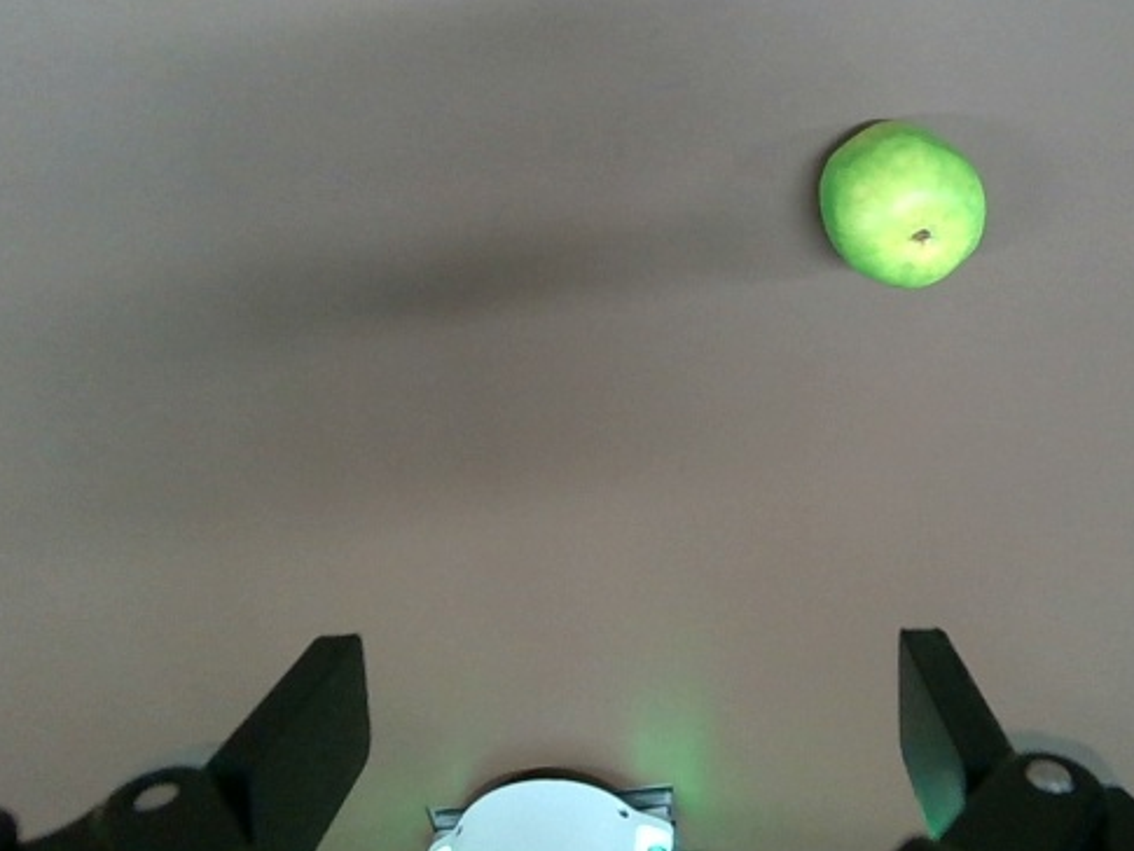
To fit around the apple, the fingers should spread 82 millimeters.
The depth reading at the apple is 423 millimeters.
